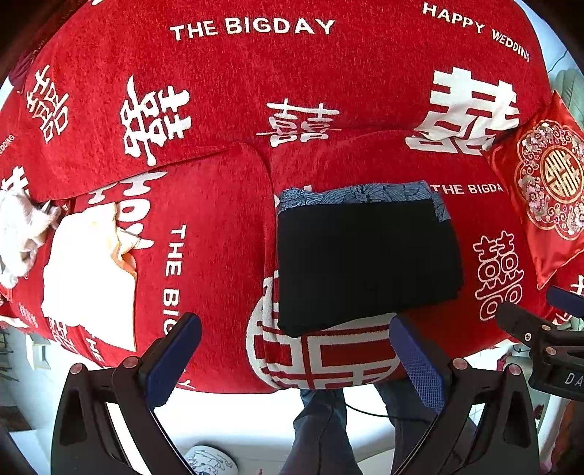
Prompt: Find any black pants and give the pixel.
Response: (365,263)

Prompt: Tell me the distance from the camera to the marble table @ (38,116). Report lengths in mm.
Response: This photo doesn't show any marble table.

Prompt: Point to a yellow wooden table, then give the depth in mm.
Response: I can't tell, because I don't see any yellow wooden table.

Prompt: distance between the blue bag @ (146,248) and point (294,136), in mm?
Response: I can't see the blue bag here.

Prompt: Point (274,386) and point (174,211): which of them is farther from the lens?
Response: Point (174,211)

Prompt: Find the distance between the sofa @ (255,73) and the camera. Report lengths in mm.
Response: 335 mm

